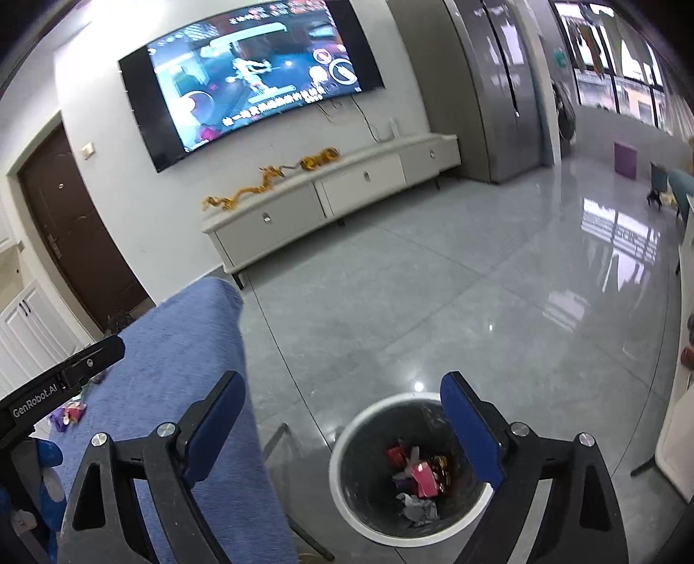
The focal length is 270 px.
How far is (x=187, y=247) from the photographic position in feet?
4.74

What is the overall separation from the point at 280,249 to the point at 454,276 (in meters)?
1.12

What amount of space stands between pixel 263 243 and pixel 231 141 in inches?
26.42

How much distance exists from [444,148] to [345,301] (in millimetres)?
1428

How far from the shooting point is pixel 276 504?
0.630ft

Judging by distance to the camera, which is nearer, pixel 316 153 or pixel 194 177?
pixel 194 177

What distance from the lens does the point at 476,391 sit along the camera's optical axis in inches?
24.51

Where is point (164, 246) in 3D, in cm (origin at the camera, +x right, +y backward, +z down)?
(-111.1, -136.8, -34.8)

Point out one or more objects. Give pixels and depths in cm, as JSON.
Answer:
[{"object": "white-rimmed bin", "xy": [347, 434], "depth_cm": 38.5}]

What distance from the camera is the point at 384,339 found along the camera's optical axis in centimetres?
87.1

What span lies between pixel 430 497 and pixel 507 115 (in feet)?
7.34

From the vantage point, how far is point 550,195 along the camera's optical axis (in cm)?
131.2

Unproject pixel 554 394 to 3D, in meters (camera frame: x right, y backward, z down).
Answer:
(0.568, -0.513, 0.245)

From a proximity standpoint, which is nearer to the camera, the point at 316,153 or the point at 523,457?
the point at 523,457

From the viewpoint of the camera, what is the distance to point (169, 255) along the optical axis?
1411 mm

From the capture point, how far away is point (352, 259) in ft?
4.34

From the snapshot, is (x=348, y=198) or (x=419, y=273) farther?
(x=348, y=198)

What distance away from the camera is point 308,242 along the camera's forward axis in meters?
1.64
